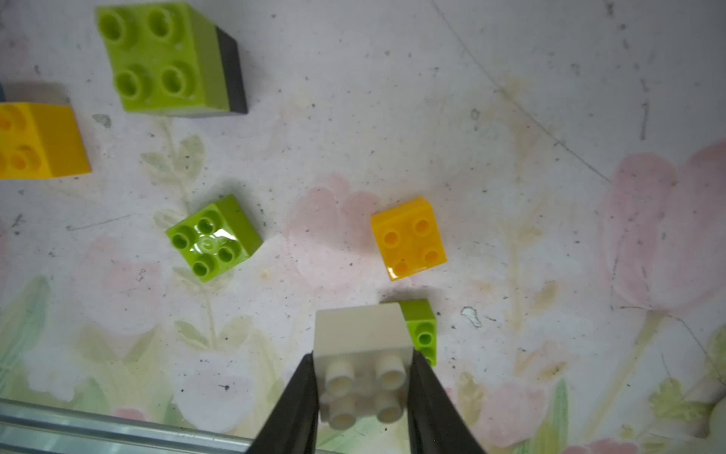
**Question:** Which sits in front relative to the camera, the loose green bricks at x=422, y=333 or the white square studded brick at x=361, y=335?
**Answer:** The white square studded brick

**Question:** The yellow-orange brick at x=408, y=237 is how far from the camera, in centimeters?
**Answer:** 13.0 centimeters

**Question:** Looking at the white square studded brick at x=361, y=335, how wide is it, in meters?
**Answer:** 0.032 meters

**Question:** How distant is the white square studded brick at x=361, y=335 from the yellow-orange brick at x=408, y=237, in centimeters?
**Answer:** 5.7 centimeters

